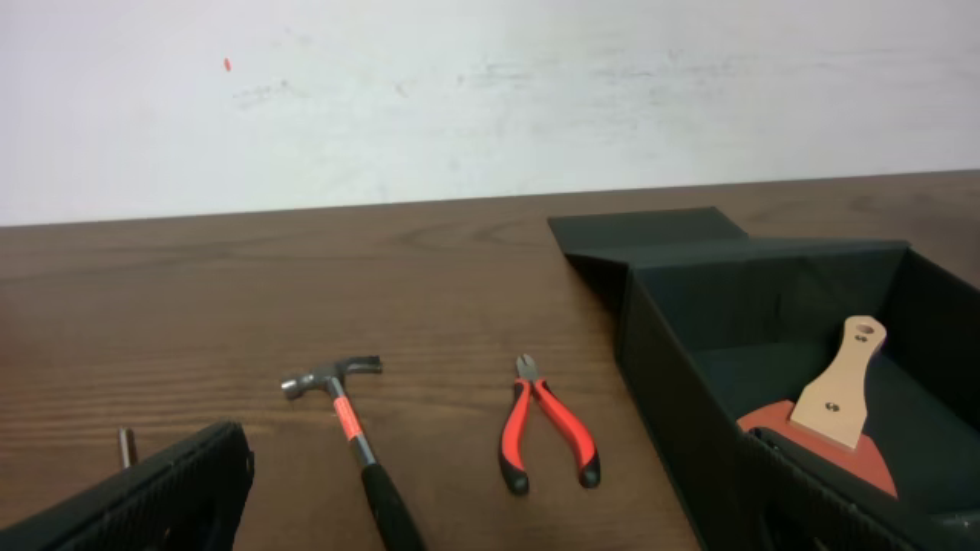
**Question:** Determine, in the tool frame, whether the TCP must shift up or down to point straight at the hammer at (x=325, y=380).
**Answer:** Move down.

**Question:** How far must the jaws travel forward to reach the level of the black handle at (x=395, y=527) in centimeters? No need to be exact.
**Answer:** Approx. 10 cm.

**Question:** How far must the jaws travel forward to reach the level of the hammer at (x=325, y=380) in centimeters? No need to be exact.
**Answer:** Approx. 20 cm.

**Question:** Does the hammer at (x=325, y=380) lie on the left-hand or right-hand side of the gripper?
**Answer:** Going by the photo, left.

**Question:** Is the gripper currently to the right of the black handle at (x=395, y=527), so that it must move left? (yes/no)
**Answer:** yes

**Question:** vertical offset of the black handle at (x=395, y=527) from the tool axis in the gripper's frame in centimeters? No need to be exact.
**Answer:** Roughly 15 cm down.

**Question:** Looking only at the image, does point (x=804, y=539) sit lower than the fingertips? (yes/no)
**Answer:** Yes.

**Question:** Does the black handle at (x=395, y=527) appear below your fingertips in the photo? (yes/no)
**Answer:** Yes.

